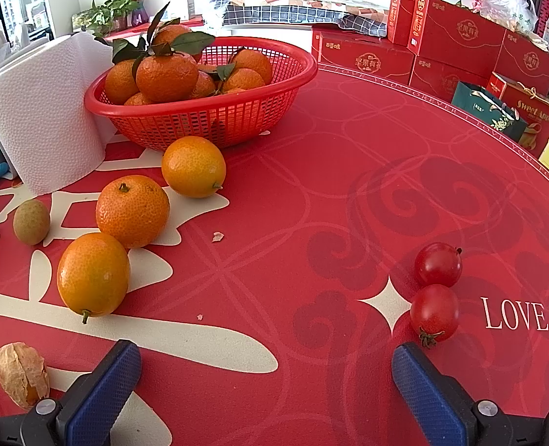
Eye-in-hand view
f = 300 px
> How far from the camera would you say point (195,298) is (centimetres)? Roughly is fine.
Its depth is about 13 cm.
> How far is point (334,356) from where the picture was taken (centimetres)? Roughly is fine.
The depth is 11 cm.
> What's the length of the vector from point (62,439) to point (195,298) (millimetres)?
About 84 mm, straight-line.
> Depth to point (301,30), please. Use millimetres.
Looks like 1202 mm.
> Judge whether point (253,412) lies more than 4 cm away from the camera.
yes
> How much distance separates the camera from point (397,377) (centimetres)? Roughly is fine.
The depth is 10 cm.
